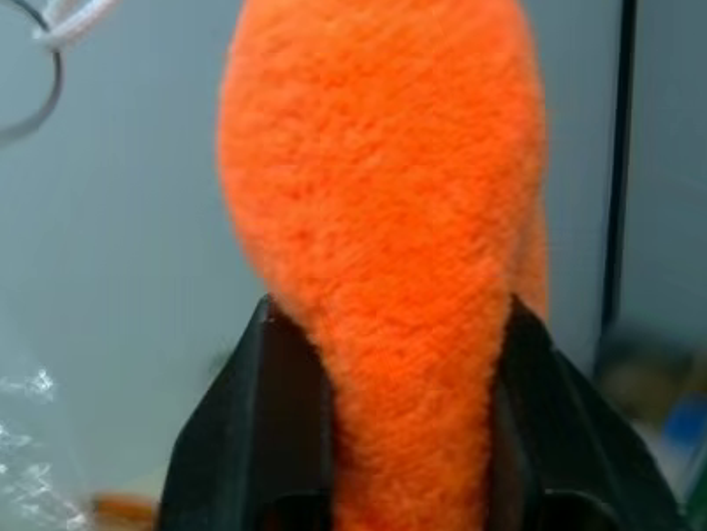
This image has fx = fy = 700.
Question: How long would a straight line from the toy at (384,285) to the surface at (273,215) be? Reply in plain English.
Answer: The segment joining the toy at (384,285) and the surface at (273,215) has a length of 1.3 cm.

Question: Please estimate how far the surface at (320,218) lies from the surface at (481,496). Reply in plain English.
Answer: The estimated distance from the surface at (481,496) to the surface at (320,218) is 3.3 cm.

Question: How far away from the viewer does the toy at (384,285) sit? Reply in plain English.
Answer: The distance between the lens and the toy at (384,285) is 6.7 cm.

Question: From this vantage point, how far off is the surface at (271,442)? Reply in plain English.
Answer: The surface at (271,442) has a depth from the camera of 6.1 cm.

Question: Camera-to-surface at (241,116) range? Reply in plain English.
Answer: The surface at (241,116) is at a depth of 7.2 cm.

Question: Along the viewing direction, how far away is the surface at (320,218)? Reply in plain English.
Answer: In camera coordinates, the surface at (320,218) has a depth of 6.8 cm.

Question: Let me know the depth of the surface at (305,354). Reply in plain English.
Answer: The range from the camera to the surface at (305,354) is 7.1 cm.

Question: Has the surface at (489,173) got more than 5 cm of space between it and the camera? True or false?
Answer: true

